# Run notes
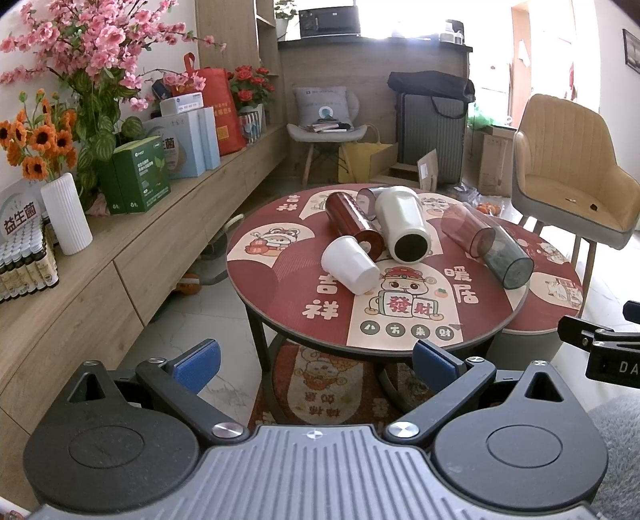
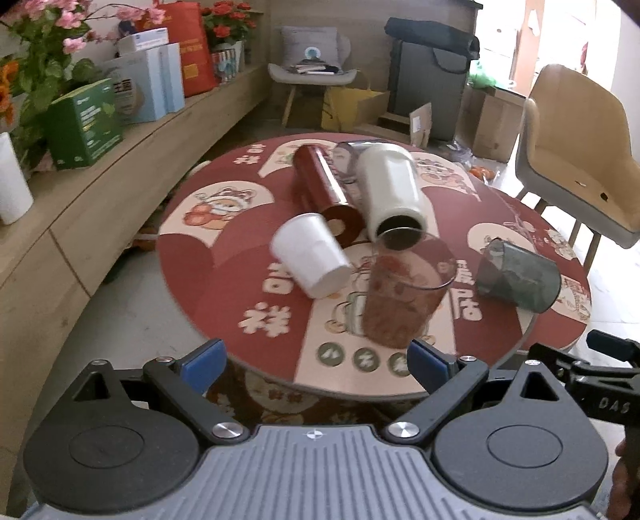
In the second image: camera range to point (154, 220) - 96 centimetres
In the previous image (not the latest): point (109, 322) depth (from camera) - 56 centimetres
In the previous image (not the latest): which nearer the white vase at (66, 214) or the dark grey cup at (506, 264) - the dark grey cup
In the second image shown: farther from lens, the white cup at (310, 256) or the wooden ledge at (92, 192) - the wooden ledge
